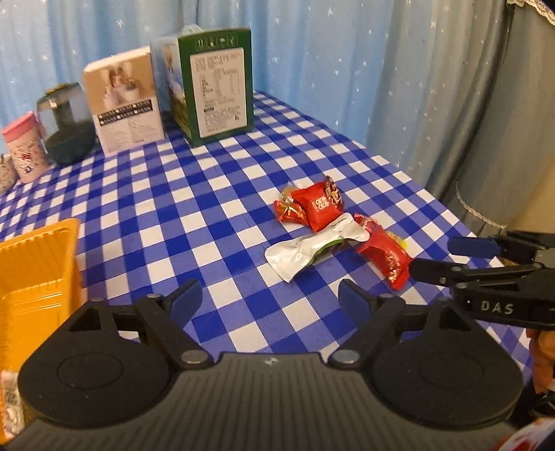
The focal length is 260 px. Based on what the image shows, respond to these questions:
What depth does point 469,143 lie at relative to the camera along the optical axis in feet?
3.10

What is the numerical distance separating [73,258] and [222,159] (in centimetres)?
28.1

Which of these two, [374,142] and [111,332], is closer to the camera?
[111,332]

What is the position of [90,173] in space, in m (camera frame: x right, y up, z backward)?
(-0.340, 0.085, -0.398)

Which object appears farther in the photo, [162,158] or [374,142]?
[374,142]

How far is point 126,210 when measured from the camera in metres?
0.33

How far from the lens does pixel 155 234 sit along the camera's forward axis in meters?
0.30

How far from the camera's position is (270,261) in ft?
0.90

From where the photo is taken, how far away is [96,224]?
1.006 feet

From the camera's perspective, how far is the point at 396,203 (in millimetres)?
354

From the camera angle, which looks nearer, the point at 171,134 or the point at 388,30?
the point at 171,134

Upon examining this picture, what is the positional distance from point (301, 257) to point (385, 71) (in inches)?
34.78

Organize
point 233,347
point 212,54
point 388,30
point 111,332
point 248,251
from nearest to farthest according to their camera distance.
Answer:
point 111,332, point 233,347, point 248,251, point 212,54, point 388,30

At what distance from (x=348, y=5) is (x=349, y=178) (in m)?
0.64

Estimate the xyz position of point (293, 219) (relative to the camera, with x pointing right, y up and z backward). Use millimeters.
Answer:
(28, 0, -317)

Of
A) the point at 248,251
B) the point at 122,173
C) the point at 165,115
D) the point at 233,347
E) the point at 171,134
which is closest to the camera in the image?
the point at 233,347

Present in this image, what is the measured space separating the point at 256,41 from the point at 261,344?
77.1cm

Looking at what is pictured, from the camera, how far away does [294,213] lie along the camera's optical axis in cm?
31.3

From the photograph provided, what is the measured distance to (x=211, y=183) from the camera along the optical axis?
37.0 centimetres

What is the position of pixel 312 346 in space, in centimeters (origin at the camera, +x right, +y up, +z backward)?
(3.8, -11.6, -21.4)

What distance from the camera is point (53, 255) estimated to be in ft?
0.73

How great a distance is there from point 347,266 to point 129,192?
327 millimetres

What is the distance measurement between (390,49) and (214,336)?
100.1cm
